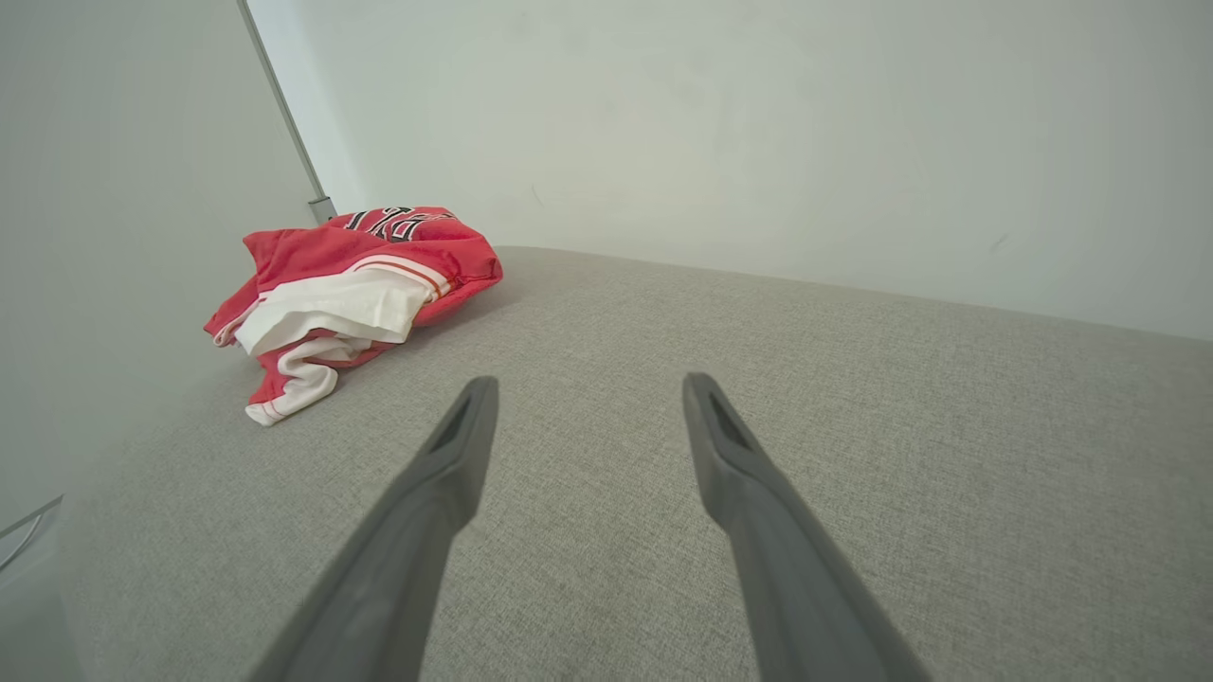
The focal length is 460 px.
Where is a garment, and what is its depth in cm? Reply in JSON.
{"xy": [360, 278], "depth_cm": 35.9}
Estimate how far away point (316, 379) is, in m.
0.322
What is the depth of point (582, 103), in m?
0.605
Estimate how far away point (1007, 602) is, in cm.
14.7
